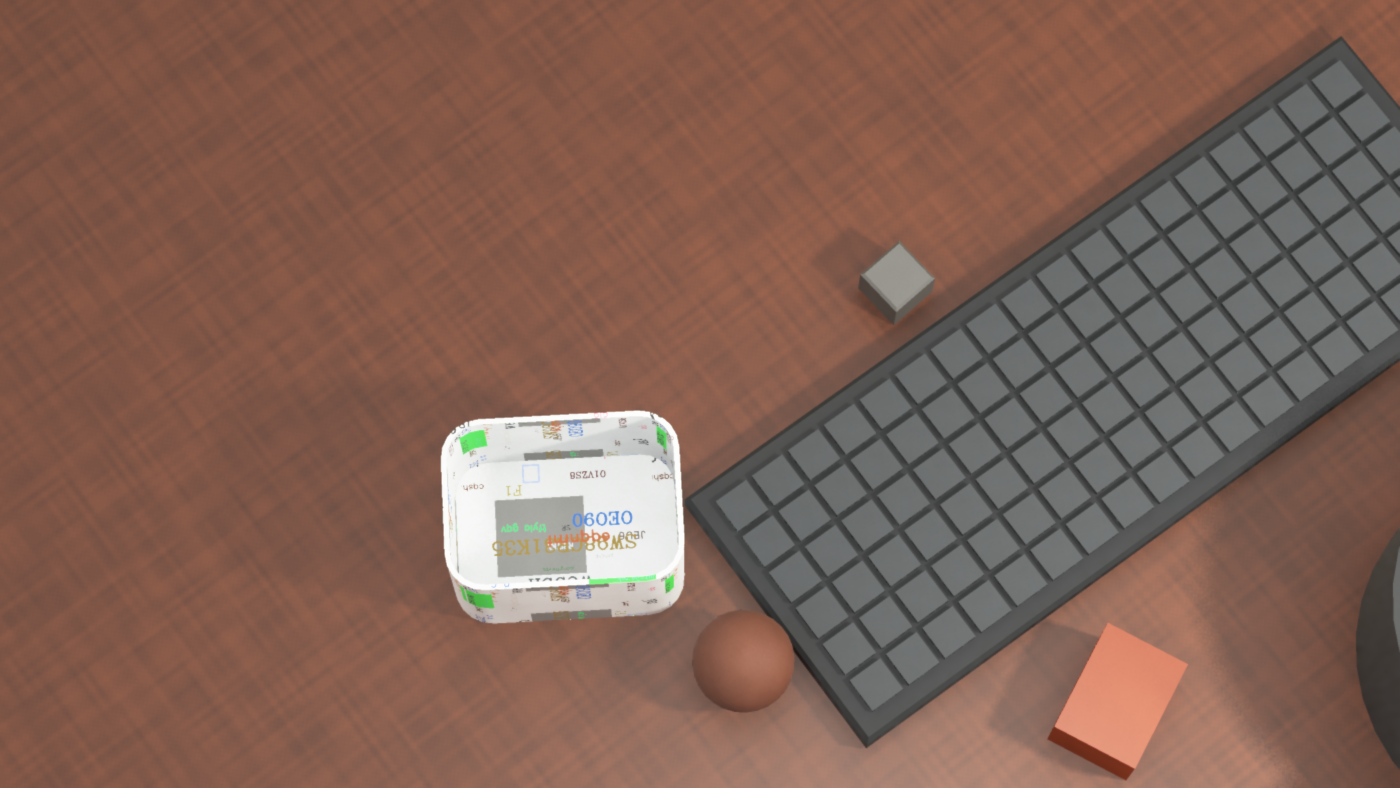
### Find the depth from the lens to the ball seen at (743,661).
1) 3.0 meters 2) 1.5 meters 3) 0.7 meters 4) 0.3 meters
2

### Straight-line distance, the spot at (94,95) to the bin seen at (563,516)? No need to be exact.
0.3 meters

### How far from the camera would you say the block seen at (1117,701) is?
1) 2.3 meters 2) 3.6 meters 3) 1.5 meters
3

